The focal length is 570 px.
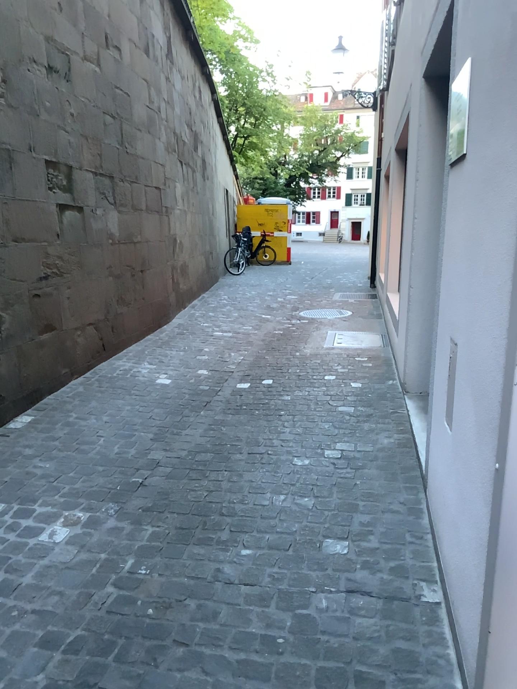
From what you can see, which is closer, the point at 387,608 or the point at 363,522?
the point at 387,608

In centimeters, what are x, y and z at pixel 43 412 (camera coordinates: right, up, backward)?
(-141, -49, -378)

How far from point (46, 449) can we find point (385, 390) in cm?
230

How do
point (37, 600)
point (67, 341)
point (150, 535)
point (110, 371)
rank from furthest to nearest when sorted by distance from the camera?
point (110, 371) → point (67, 341) → point (150, 535) → point (37, 600)

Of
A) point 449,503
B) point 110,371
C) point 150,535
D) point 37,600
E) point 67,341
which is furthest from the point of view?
point 110,371

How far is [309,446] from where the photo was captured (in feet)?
10.5

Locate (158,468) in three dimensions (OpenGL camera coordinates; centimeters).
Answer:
(-51, -68, -298)

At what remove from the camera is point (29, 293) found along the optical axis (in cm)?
385

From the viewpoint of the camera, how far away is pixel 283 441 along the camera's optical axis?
3.29 metres

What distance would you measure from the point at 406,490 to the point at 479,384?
49.1 inches

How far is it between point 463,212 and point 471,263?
0.55 ft

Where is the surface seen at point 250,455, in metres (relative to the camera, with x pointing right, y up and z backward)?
(-0.04, -0.64, -3.12)

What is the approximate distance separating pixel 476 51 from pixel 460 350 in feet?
2.74

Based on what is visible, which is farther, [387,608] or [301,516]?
[301,516]

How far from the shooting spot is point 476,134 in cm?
161

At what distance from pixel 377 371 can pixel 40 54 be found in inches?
135

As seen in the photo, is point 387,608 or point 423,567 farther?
point 423,567

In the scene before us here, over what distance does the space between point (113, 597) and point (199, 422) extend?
1676 mm

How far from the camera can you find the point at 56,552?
2258 mm

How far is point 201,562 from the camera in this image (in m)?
2.17

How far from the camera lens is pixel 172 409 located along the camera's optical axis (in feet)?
12.6

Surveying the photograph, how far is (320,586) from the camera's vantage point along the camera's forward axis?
6.54 feet

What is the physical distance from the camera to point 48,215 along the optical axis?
408 cm
